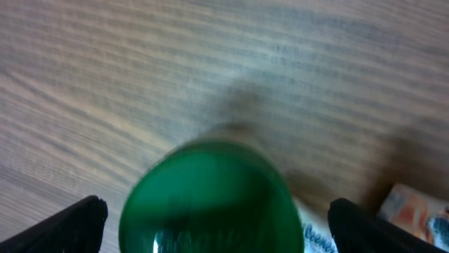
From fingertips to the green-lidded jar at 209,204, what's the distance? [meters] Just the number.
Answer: 0.019
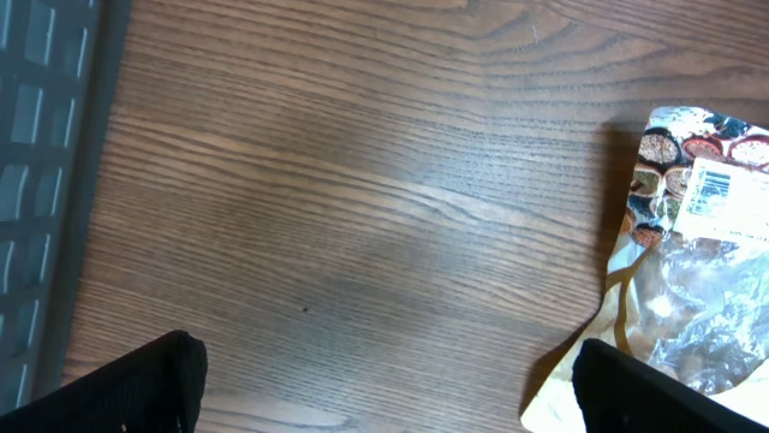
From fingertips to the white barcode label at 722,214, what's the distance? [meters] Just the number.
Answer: 0.218
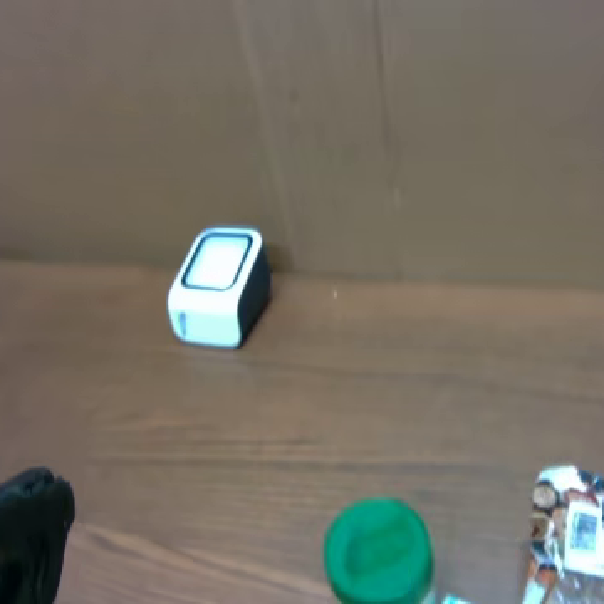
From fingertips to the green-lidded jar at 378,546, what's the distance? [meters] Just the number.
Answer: 0.260
